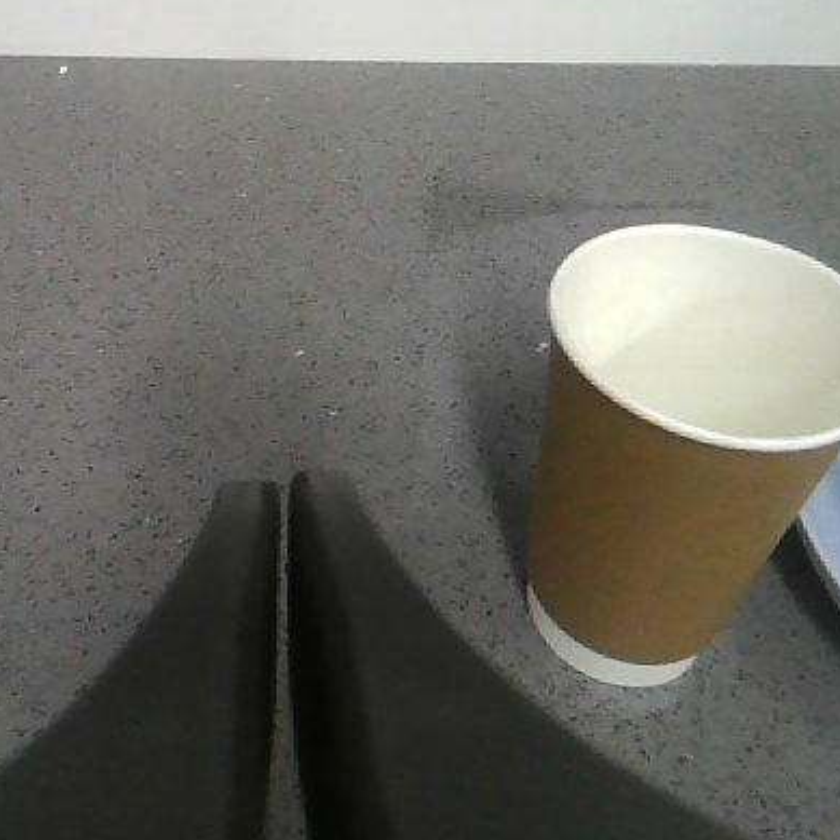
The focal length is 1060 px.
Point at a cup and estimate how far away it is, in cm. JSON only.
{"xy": [720, 361], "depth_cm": 32.7}
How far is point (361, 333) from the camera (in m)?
0.474
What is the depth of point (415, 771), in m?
0.065
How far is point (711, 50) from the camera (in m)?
0.677
